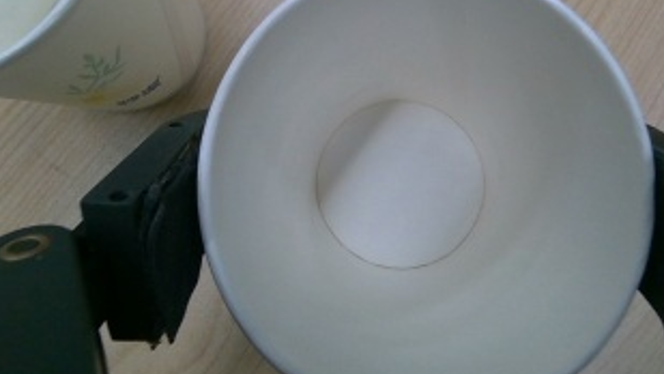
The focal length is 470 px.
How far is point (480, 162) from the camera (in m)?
0.137
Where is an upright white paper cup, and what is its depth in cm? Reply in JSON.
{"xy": [424, 196], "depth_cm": 14.0}
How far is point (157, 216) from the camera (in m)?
0.068
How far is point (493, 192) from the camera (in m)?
0.128
